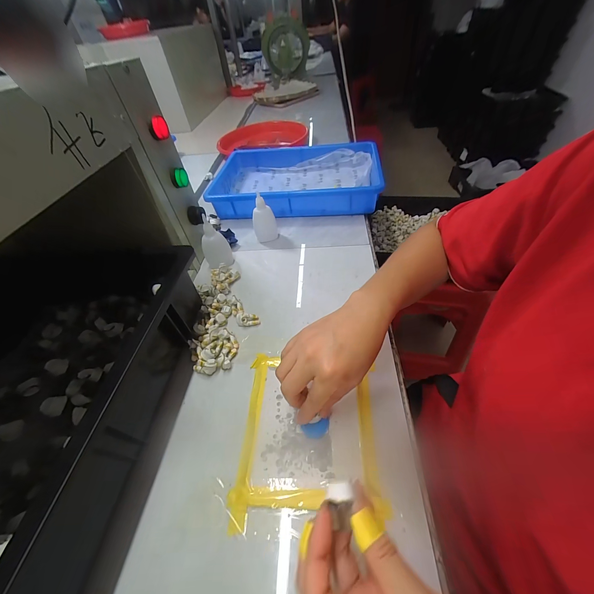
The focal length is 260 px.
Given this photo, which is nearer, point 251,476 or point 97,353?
point 251,476

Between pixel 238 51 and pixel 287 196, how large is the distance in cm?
241.9

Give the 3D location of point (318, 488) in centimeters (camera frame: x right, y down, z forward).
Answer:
(2.0, 17.5, 23.8)

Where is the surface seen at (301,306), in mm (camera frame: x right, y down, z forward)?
(6, 15, 390)

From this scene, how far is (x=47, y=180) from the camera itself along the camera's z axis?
25.2 centimetres

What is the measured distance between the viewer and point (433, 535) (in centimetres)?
21.8

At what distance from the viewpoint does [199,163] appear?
842 millimetres

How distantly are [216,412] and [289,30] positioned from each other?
6.207 ft

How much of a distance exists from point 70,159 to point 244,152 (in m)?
0.51

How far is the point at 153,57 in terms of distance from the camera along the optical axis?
2.815 feet

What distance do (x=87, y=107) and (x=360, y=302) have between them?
12.89 inches

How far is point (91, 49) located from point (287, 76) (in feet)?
3.04

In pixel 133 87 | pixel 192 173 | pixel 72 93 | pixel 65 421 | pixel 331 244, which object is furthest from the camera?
pixel 192 173

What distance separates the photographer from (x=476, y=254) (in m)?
0.28

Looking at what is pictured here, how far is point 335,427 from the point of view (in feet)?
0.90

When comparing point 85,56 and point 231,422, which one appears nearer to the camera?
point 231,422

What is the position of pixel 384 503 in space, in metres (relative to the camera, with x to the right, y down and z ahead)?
(0.077, 0.182, 0.229)

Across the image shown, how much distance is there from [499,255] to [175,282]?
14.79 inches

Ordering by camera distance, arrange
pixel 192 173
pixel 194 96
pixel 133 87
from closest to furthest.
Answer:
pixel 133 87 → pixel 192 173 → pixel 194 96

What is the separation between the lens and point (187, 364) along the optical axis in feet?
1.11

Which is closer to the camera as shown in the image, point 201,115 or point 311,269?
point 311,269

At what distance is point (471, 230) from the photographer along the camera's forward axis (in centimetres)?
28.1

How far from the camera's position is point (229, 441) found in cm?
27.8
